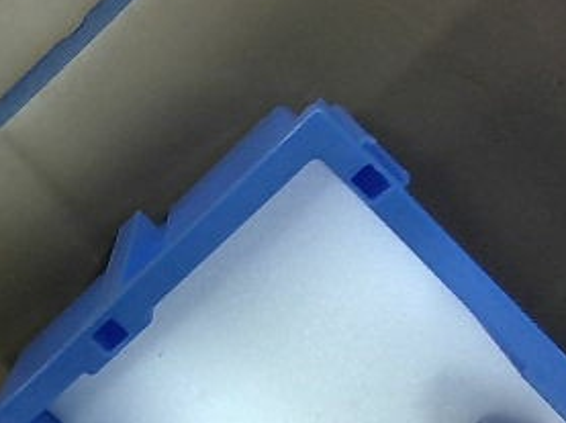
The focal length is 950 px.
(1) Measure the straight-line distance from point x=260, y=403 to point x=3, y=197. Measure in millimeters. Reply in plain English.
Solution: Point x=3, y=197 lies at a distance from point x=260, y=403 of about 152 millimeters.
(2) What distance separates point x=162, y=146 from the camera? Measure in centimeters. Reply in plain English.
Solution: Seen from the camera, point x=162, y=146 lies at a depth of 42.6 centimeters.
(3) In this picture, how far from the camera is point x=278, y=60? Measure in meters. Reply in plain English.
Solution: The z-distance from the camera to point x=278, y=60 is 0.420 meters.
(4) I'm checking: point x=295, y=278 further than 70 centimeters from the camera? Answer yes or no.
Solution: No.
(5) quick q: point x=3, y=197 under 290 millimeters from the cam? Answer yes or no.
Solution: No.
